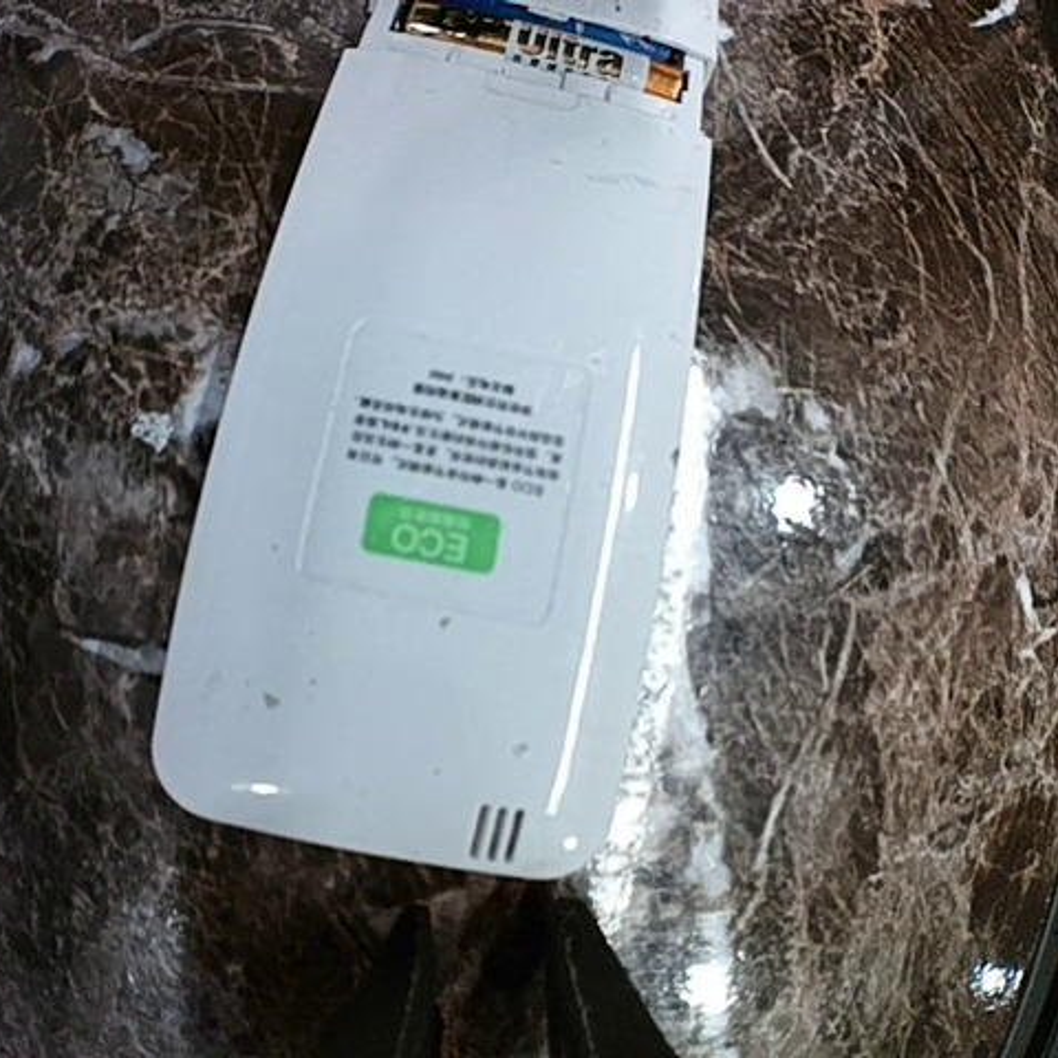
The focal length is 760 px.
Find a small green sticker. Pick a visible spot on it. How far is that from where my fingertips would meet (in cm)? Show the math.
Where the fingertips would meet: at (495, 932), depth ≈ 9.2 cm
Small green sticker: at (411, 530), depth ≈ 8.3 cm
Ahead = object depth − fingertip depth = 8.3 − 9.2 = -0.9 cm
Right of the fingertips ≈ -1.0 cm
Down from the fingertips ≈ -5.4 cm
Straight-line distance = √(ahead² + right² + down²) = √((-0.9)² + (-1.0)² + (-5.4)²) = 5.6 cm
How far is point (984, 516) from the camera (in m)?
0.114
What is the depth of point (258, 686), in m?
0.079
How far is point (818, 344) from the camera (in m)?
0.112
